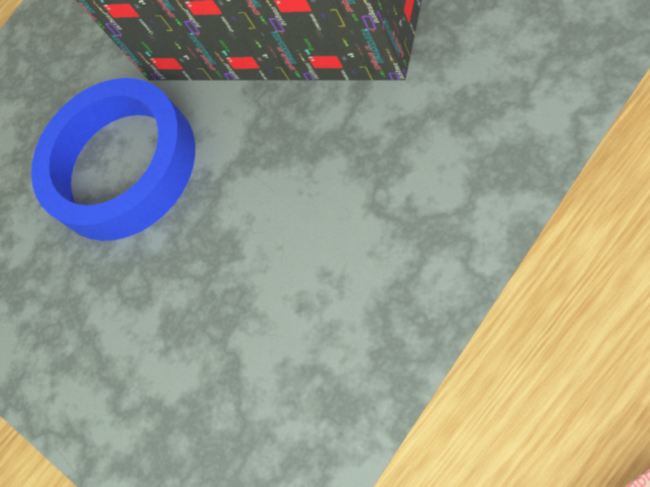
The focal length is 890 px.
| estimated 3D distance, the surface at (66, 132) to the surface at (329, 9) | 0.200m. |
| farther of the surface at (465, 322) and the surface at (66, 132) | The surface at (66, 132). |
| measured depth of the surface at (405, 34) | 0.512m. |
| spatial distance the surface at (620, 370) to the surface at (227, 57) | 0.288m. |
